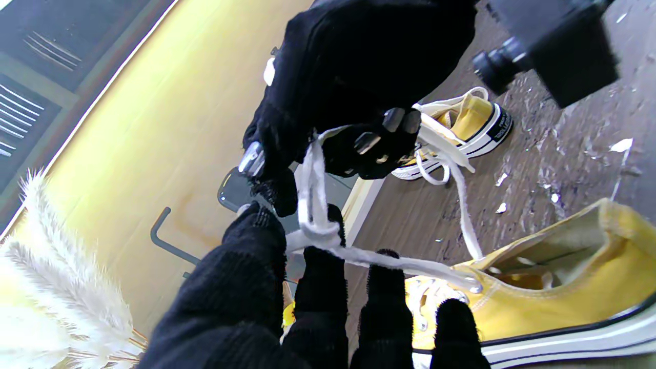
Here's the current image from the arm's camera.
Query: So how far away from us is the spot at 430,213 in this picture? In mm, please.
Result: 364
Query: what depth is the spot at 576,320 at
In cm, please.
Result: 13.0
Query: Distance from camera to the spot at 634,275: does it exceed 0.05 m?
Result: yes
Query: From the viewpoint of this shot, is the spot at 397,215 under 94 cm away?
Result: yes
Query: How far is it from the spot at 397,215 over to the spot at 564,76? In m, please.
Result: 0.358
